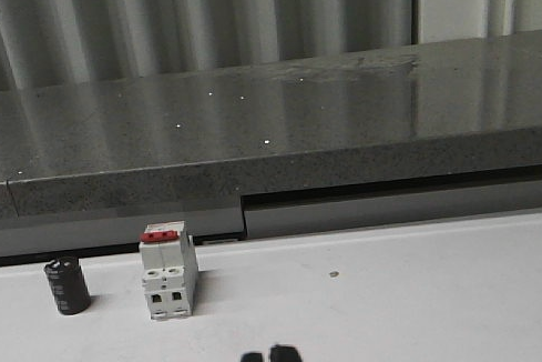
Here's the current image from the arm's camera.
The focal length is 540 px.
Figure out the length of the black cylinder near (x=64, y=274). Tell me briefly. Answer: The length of the black cylinder near (x=64, y=274) is about 2.1 inches.
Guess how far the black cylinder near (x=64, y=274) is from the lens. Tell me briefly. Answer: Seen from the camera, the black cylinder near (x=64, y=274) lies at a depth of 19.0 inches.
